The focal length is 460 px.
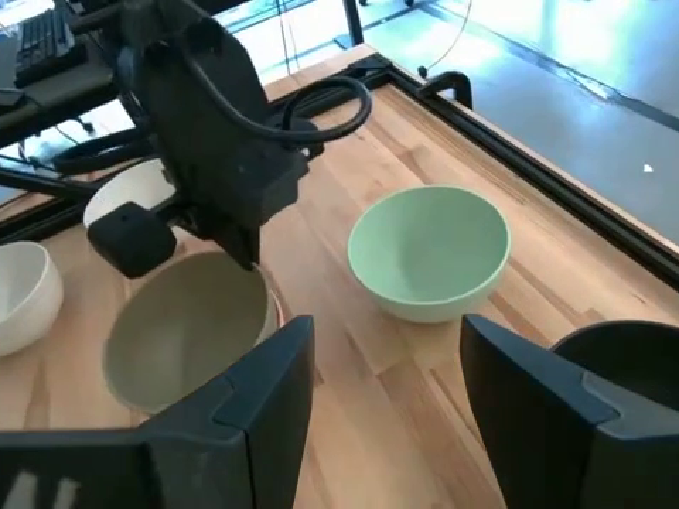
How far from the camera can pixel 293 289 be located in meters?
0.53

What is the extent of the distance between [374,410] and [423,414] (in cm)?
4.4

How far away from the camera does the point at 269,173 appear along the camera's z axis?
298mm

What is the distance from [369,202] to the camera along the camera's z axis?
59.6cm

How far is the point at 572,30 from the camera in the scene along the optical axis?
2531 millimetres

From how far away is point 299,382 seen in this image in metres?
0.09

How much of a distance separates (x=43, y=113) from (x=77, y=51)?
188mm

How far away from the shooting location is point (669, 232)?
148.1 cm

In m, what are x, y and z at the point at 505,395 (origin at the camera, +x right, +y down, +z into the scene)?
(0.030, 0.025, 0.081)

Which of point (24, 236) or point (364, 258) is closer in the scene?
point (364, 258)

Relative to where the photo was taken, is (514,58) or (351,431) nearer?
(351,431)

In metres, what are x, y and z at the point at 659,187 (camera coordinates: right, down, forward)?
(1.151, -0.241, 1.618)

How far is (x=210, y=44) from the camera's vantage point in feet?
0.75

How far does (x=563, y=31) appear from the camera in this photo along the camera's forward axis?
8.335 ft

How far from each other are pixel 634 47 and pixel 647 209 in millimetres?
1210

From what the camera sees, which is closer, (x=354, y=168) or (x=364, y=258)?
(x=364, y=258)

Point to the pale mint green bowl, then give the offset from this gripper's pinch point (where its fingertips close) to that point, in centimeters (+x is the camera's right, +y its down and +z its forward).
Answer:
(429, 252), offset (8.5, -2.1, 38.9)

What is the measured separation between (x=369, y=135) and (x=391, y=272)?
29.1 cm
